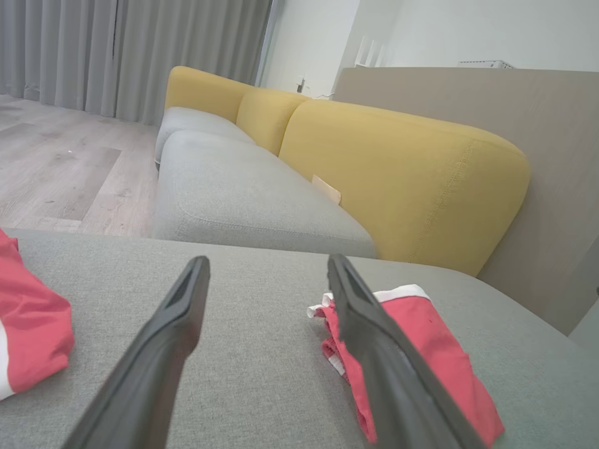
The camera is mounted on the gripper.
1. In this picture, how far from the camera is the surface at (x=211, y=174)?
about 85cm
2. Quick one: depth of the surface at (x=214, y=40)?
about 331cm
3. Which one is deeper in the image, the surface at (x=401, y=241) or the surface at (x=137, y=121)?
the surface at (x=137, y=121)
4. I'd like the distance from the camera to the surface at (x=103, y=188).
about 143cm
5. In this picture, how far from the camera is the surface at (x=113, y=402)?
about 5cm
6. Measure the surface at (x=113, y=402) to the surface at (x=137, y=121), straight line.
about 392cm
